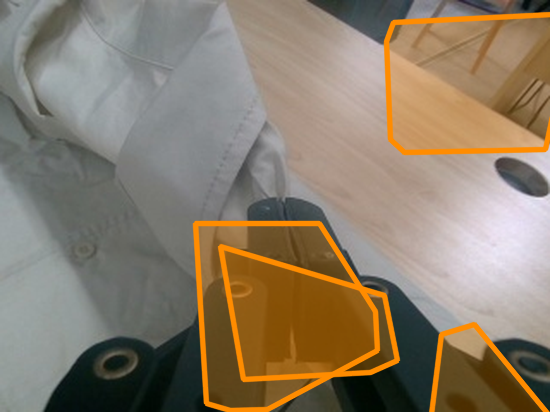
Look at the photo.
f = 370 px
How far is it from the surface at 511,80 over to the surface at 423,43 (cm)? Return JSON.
{"result_cm": 81.0}

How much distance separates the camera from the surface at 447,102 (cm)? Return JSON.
{"result_cm": 41.2}

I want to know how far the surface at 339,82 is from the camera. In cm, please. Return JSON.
{"result_cm": 38.8}

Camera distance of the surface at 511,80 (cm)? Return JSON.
{"result_cm": 142.1}

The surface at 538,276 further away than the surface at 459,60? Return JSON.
{"result": false}

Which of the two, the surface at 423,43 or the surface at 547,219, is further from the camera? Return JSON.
{"result": "surface at 423,43"}

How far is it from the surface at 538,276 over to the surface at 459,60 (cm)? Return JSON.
{"result_cm": 212.7}

